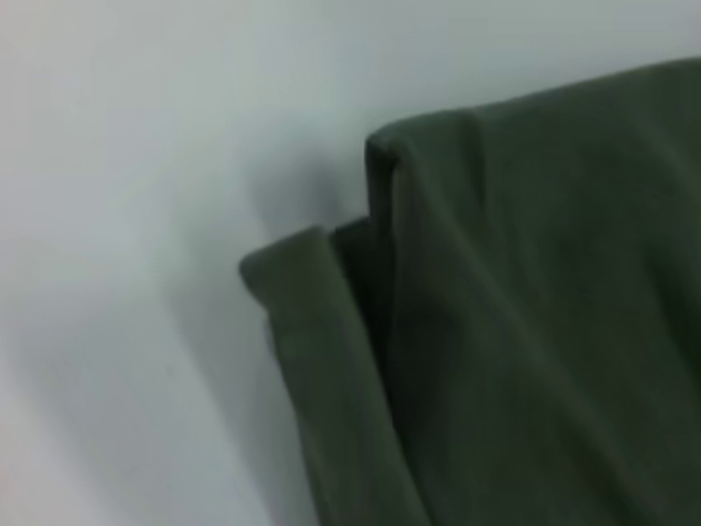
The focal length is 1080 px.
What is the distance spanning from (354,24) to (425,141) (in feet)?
0.153

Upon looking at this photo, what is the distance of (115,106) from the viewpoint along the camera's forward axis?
0.739 feet

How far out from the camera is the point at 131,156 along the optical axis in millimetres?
222

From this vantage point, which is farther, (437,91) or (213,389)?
(437,91)

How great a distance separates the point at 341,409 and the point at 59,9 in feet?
0.348

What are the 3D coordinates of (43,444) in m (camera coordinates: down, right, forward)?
(0.034, -0.057, 0.199)

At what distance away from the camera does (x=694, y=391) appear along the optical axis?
0.696 feet

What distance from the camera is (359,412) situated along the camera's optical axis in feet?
0.627

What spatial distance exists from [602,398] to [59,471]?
0.335 feet

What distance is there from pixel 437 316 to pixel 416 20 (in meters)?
0.081

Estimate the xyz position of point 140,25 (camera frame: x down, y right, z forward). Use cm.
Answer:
(-5.0, -4.5, 23.3)

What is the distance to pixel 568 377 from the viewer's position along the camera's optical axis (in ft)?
0.667

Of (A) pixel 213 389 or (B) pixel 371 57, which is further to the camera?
(B) pixel 371 57

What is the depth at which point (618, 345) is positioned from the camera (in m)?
0.212

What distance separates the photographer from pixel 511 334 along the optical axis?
0.653 ft

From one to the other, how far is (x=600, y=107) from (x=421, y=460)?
0.277ft

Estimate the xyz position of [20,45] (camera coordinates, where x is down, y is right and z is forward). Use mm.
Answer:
(-45, -68, 226)

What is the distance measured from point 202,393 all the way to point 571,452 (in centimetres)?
7.0

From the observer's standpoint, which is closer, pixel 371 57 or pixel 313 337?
pixel 313 337

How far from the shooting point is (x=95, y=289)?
0.211m

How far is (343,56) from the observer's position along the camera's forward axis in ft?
0.791
